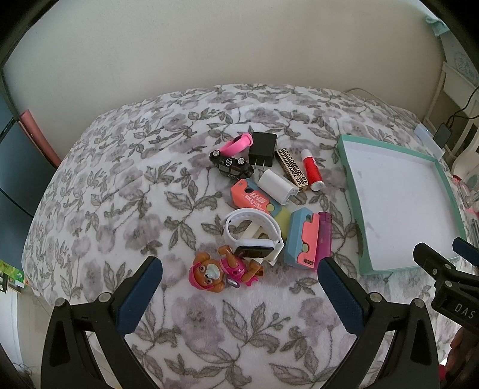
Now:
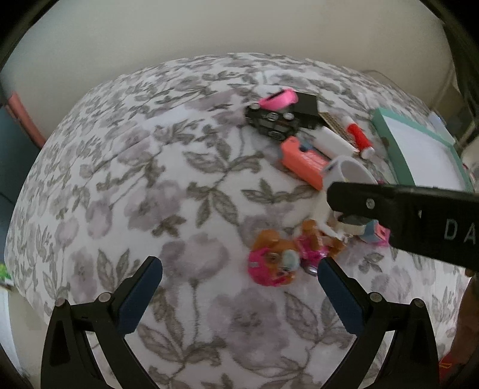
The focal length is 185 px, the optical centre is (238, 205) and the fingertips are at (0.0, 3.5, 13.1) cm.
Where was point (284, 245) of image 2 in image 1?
[210, 261]
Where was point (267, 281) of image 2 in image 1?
[201, 287]
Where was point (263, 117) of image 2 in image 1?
[222, 162]
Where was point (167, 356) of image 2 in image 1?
[143, 337]
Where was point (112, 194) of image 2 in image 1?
[114, 222]
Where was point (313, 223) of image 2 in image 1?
[227, 248]
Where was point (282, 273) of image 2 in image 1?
[208, 281]
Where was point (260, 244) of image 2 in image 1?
[197, 261]
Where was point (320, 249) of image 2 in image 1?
[236, 266]
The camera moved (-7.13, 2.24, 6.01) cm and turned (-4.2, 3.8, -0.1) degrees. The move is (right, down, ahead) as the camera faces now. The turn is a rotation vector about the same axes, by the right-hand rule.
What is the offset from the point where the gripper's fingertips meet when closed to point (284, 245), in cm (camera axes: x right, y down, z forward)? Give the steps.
Match in image 1: (210, 261)
Lens distortion: small
Without the rotation = (210, 261) rotated by (4.2, -3.8, 0.1) degrees = (198, 247)
Shift in x = 198 − 284 = -86 px
Pixels from centre = 198 − 238 = -40 px
Depth = (focal length × move right − pixels from centre × move ahead) ÷ shift = (185 × (-7.13) − (-40) × 6.01) ÷ (-86) = (-1319.05 − (-240.4)) ÷ (-86) = -1078.65 ÷ (-86) = 12.5 cm
Right of the camera = (x − centre x) × depth ÷ focal length = (284 − 238) × 12.5 ÷ 185 = 3.1 cm
Down from the camera = (y − centre y) × depth ÷ focal length = (245 − 205) × 12.5 ÷ 185 = 2.7 cm
From the fingertips = (right, down, depth) − fingertips = (3.1, 2.7, 12.5) − (0.0, 3.5, 13.1) = (3.1, -0.8, -0.6) cm
Between the fingers? maybe
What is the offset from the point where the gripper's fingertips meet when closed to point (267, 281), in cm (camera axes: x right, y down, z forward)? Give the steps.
Match in image 1: (201, 287)
Lens distortion: too large to triangulate
Estimated depth ≈ 12.6 cm
Right of the camera ≈ 2.1 cm
Down from the camera ≈ 5.6 cm
From the fingertips = (right, down, depth) − fingertips = (2.1, 5.6, 12.6) − (0.0, 3.5, 13.1) = (2.1, 2.1, -0.5) cm
Between the fingers? no
